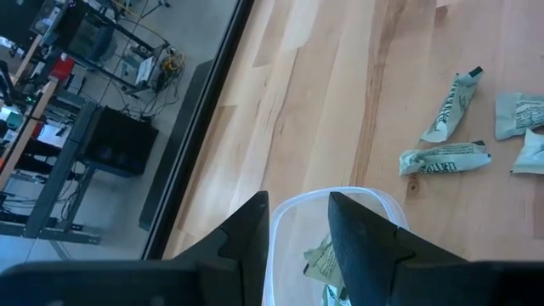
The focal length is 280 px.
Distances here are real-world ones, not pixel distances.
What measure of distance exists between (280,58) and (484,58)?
20.9cm

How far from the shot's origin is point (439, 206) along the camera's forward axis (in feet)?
0.572

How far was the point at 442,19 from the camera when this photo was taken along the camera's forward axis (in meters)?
0.218

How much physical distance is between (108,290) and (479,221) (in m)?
0.188

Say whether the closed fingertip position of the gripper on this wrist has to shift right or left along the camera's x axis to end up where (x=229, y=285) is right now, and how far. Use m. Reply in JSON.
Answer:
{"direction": "left", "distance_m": 0.018}

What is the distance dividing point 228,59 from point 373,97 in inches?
9.80

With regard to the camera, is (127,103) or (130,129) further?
(127,103)

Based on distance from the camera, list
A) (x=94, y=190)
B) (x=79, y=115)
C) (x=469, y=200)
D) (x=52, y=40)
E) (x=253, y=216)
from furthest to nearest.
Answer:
(x=94, y=190), (x=52, y=40), (x=79, y=115), (x=469, y=200), (x=253, y=216)

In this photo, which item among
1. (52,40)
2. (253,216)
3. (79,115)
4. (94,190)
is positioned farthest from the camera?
(94,190)

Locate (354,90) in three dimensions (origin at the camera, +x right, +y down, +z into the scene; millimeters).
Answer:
(73, -59, 249)

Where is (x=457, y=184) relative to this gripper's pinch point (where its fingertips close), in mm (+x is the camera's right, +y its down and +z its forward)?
(105, -1, 62)

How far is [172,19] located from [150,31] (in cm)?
32.9

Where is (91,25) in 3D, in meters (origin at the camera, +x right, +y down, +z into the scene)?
(-1.997, -1.415, 2.969)

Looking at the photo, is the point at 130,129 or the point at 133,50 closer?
the point at 130,129

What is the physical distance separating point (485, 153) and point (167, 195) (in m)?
0.338

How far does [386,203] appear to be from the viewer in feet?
0.626

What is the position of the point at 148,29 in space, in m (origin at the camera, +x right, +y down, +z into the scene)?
(-1.658, -1.660, 3.589)

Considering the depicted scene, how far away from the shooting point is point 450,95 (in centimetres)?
18.0

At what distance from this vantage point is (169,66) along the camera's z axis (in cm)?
280.4

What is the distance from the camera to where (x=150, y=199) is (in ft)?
7.183

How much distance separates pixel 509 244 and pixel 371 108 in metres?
0.130

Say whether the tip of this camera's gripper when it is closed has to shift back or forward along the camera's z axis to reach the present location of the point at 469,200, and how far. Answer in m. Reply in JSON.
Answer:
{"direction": "forward", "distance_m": 0.056}

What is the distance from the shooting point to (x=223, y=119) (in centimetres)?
37.0

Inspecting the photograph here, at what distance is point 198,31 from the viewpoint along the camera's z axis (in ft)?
9.132

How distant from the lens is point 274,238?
24.7 centimetres

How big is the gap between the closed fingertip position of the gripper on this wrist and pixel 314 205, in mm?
129

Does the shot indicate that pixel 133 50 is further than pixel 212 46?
Yes
